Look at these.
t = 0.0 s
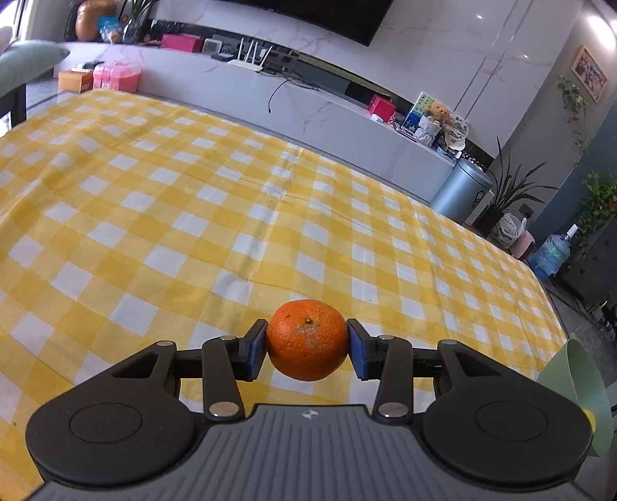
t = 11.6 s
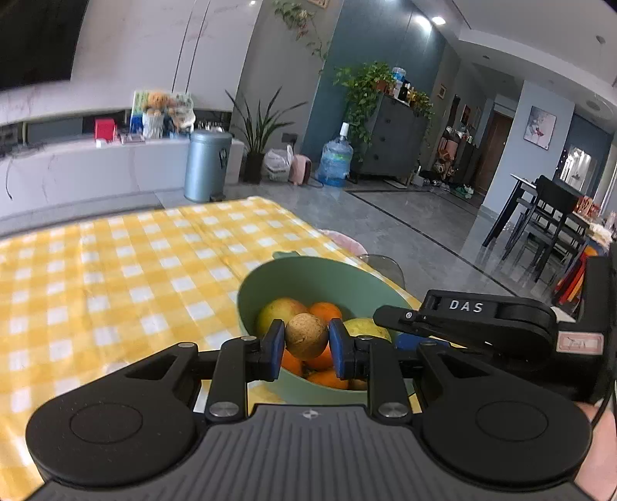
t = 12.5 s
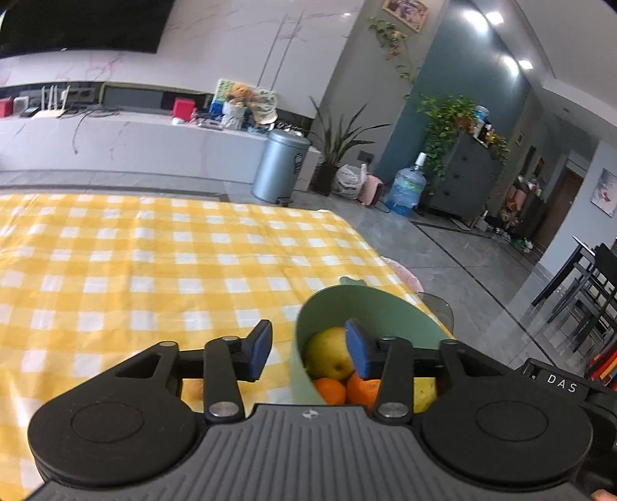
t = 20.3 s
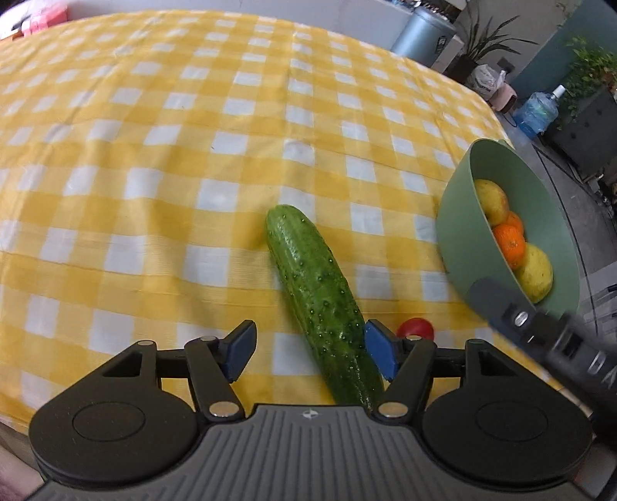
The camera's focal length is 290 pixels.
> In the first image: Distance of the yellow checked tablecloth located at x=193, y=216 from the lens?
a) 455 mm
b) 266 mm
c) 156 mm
b) 266 mm
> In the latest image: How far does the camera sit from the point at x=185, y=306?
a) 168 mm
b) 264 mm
a) 168 mm
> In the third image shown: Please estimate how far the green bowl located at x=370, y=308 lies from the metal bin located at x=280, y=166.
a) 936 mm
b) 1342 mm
b) 1342 mm
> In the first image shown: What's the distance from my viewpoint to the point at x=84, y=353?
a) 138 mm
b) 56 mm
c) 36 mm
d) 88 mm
a) 138 mm
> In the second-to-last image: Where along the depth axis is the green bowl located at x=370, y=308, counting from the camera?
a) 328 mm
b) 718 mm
a) 328 mm
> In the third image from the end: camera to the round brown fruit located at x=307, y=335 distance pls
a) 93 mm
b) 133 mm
b) 133 mm
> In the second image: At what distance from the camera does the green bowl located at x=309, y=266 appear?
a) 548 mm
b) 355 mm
b) 355 mm
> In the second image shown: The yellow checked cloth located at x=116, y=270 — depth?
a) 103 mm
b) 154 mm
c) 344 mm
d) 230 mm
c) 344 mm
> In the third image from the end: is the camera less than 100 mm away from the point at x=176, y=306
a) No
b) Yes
a) No
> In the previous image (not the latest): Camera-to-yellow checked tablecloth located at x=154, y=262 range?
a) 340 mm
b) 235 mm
a) 340 mm
